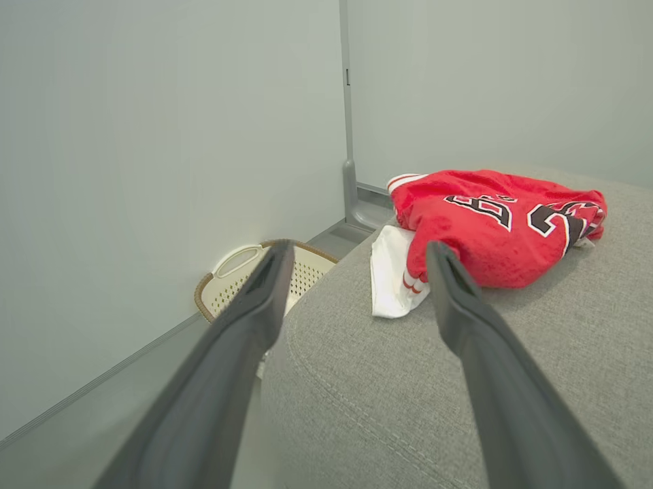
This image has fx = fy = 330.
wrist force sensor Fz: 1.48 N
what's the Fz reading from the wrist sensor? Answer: 1.48 N
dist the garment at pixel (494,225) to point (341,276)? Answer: Roughly 157 millimetres
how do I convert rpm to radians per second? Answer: Multiply the rpm by 2π and divide by 60, so 1 rpm is about 0.105 rad/s.
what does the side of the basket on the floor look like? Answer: It's cream-coloured and perforated with lots of small holes.
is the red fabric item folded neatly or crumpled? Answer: crumpled, in a loose heap
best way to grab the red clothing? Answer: pinch a raised fold and lift
